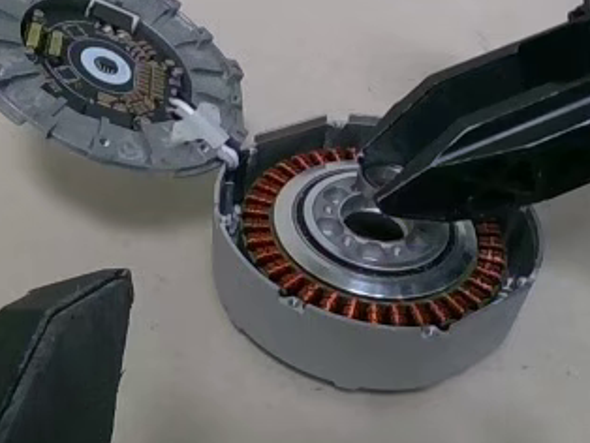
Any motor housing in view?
Yep.
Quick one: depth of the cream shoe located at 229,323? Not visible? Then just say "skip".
skip
